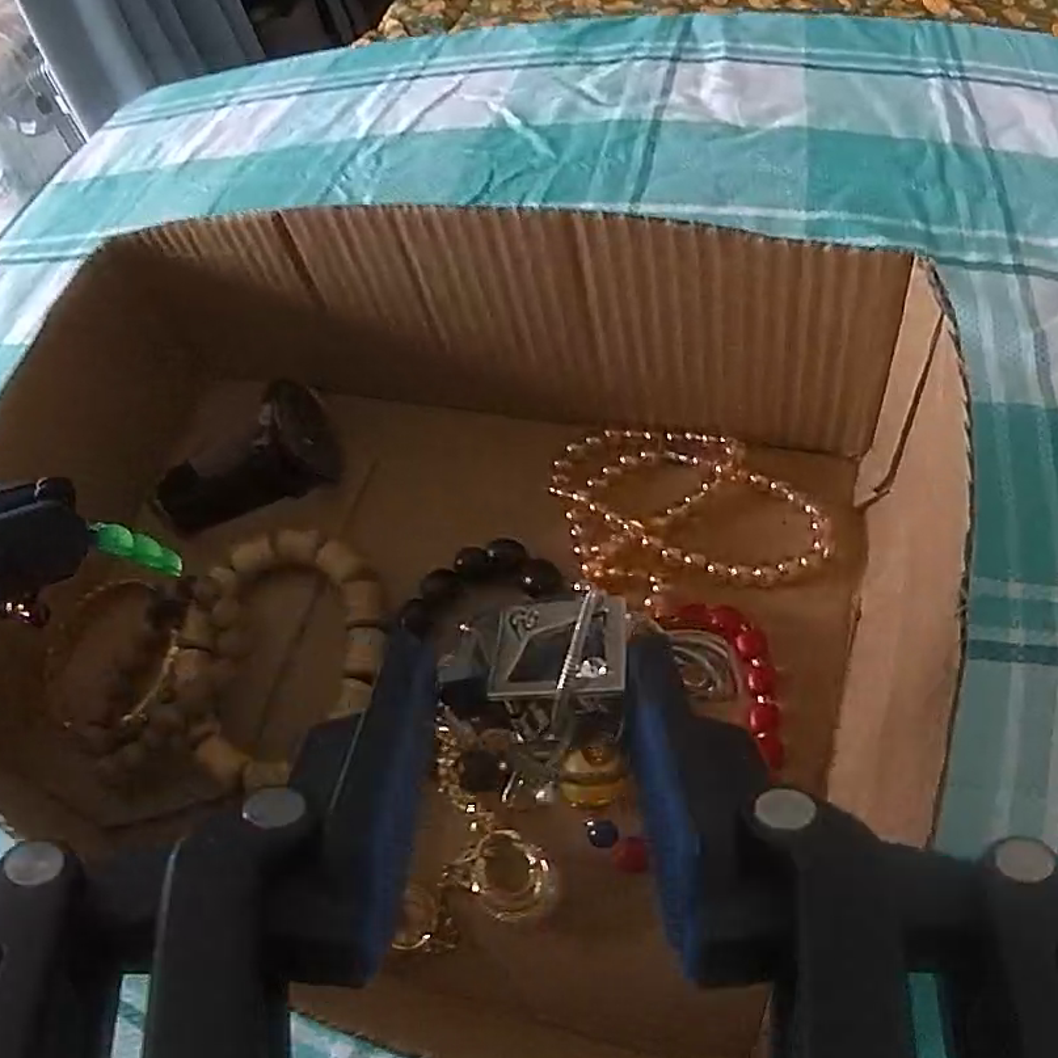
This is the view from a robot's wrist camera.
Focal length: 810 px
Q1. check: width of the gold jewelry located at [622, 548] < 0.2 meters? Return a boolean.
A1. True

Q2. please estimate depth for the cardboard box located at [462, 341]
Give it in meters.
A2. 0.271 meters.

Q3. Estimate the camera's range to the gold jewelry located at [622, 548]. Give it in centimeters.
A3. Approximately 24.3 centimeters.

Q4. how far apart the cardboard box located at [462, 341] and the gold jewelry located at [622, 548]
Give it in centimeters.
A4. Approximately 8.8 centimeters.

